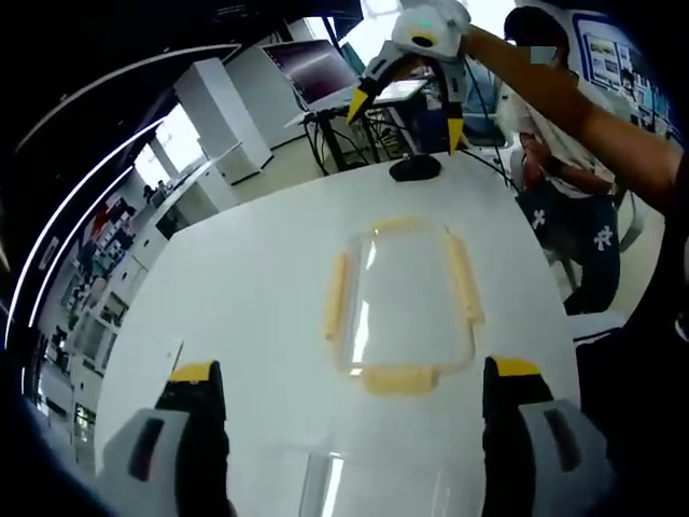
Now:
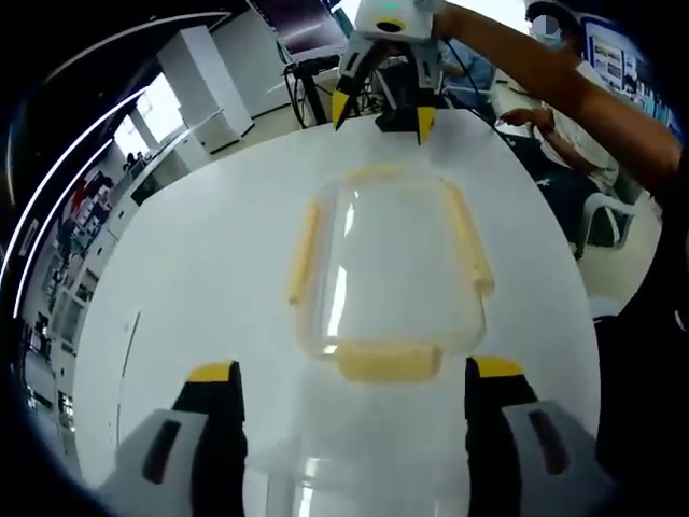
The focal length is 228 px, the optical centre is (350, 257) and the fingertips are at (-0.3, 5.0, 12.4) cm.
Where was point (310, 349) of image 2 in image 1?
[341, 372]
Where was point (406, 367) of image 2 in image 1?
[412, 385]
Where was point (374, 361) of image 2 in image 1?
[389, 380]
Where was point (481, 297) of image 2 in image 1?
[472, 330]
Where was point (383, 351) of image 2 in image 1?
[396, 373]
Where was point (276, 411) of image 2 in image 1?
[313, 419]
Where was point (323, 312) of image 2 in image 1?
[351, 344]
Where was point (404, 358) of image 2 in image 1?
[411, 378]
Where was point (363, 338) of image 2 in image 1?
[382, 364]
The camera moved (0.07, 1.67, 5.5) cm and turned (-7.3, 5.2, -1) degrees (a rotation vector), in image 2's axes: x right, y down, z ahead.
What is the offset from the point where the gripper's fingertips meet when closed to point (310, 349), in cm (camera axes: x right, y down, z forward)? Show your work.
In image 1: (341, 372)
Lens distortion: too large to triangulate
Depth by eye ≈ 16.1 cm
Right of the camera ≈ -3.0 cm
Down from the camera ≈ 7.0 cm
From the fingertips = (right, down, depth) − fingertips = (-3.0, 7.0, 16.1) − (-0.3, 5.0, 12.4) = (-2.7, 2.0, 3.7) cm
Between the fingers? no
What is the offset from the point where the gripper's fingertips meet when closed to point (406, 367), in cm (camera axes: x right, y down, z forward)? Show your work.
In image 1: (412, 385)
Lens distortion: too large to triangulate
Depth by eye ≈ 13.1 cm
Right of the camera ≈ 3.6 cm
Down from the camera ≈ 7.1 cm
From the fingertips = (right, down, depth) − fingertips = (3.6, 7.1, 13.1) − (-0.3, 5.0, 12.4) = (3.9, 2.1, 0.7) cm
Between the fingers? no
